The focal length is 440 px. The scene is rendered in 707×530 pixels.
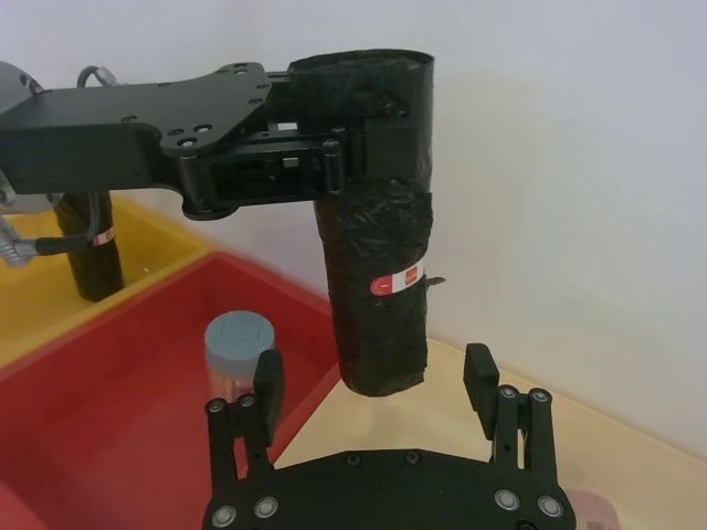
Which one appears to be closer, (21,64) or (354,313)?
(354,313)

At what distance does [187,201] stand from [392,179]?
0.067 metres

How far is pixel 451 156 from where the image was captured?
0.288 metres

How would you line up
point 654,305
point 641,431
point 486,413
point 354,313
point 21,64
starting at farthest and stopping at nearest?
point 21,64 > point 641,431 > point 654,305 > point 354,313 > point 486,413

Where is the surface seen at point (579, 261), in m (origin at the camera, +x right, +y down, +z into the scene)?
(0.143, -0.003, 0.275)

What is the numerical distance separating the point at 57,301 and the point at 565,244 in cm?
43.7

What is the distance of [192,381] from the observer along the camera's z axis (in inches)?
14.42

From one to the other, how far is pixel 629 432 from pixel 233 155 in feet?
1.060

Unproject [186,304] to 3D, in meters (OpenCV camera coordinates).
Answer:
(-0.153, 0.035, 0.390)

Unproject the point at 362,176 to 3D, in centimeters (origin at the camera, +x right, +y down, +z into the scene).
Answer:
(0.2, -3.0, 14.4)

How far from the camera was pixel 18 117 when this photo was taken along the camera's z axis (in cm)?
14.4

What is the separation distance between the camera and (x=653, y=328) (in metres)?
0.270

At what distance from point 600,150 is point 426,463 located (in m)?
0.214

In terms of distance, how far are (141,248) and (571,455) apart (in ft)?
1.430

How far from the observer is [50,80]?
1.460ft

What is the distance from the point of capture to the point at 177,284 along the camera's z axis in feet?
1.220

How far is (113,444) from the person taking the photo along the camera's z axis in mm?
314

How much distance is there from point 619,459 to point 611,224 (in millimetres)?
173

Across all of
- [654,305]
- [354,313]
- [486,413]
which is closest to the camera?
[486,413]

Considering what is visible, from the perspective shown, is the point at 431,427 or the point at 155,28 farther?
the point at 155,28

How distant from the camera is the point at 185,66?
36.1 centimetres

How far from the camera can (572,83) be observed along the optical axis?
0.771ft

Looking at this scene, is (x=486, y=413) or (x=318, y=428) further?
(x=318, y=428)
